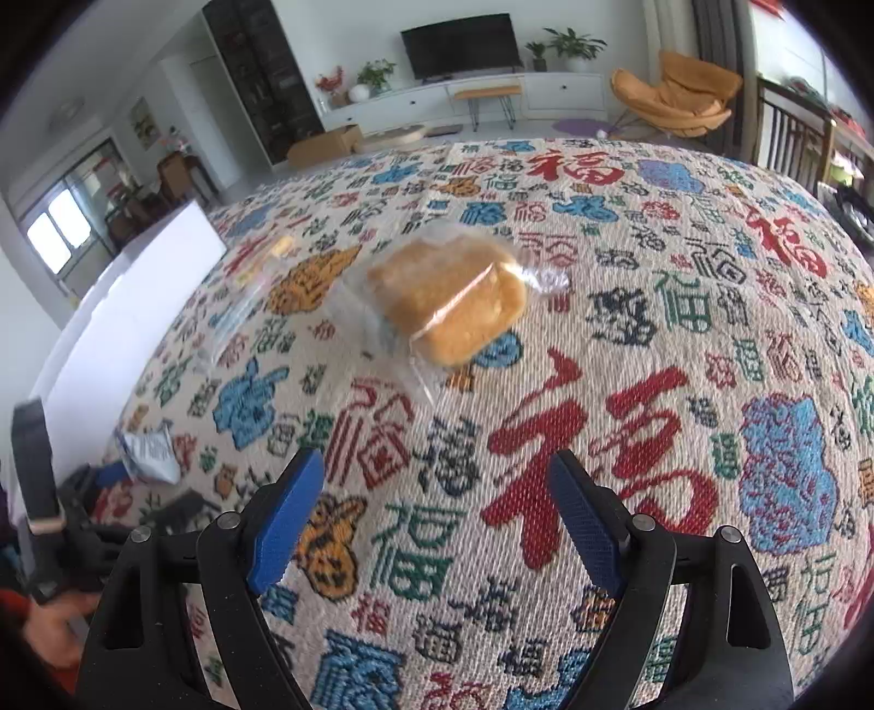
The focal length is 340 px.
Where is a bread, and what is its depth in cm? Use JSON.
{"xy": [450, 296], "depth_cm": 15.9}
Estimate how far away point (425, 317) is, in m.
0.157
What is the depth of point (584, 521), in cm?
7.8
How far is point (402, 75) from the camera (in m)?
2.005
